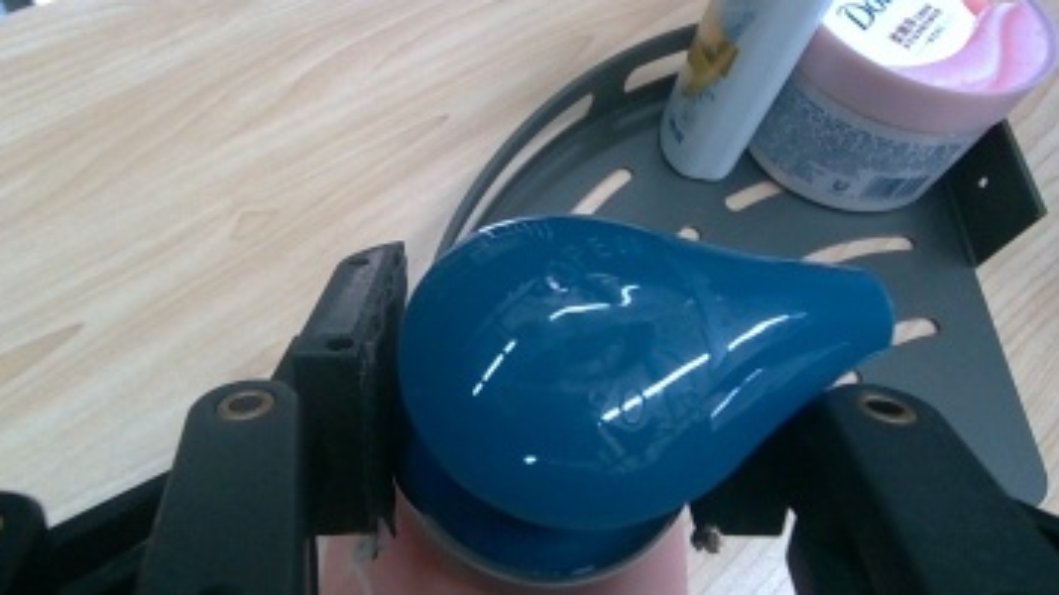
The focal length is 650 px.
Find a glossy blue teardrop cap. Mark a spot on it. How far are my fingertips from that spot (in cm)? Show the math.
Where the fingertips would meet: at (522, 320), depth ≈ 11.4 cm
Glossy blue teardrop cap: at (617, 346), depth ≈ 7.3 cm
Forward = object depth - fingertip depth = 7.3 - 11.4 = -4.1 cm
Right of the fingertips ≈ 0.7 cm
Down from the fingertips ≈ 0.0 cm
Straight-line distance = √(forward² + right² + down²) = √((-4.1)² + 0.7² + 0.0²) = 4.2 cm
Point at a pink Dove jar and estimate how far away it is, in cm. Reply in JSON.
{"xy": [932, 46], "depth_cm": 23.7}
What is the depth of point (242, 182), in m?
0.278
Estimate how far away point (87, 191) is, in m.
0.272
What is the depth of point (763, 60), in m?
0.234
